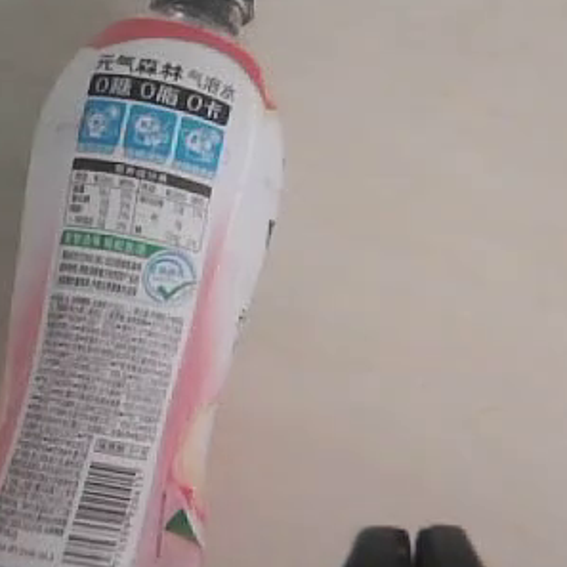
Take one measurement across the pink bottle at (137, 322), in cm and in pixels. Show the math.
True size ≈ 5.7 cm
Opposite edges: (13, 295), (233, 344)
Size in pixels = √((233 - 13)² + (344 - 295)²) = 225 px
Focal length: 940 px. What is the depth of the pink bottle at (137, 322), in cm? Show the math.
Distance = focal length · true size / size in pixels = 940 · 5.7 / 225 = 23.8 cm
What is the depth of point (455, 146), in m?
0.33
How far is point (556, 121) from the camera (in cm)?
33.3
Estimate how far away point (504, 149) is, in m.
0.33
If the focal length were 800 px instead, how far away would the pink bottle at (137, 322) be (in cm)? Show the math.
Distance = focal length · true size / size in pixels = 800 · 5.7 / 225 = 20.3 cm
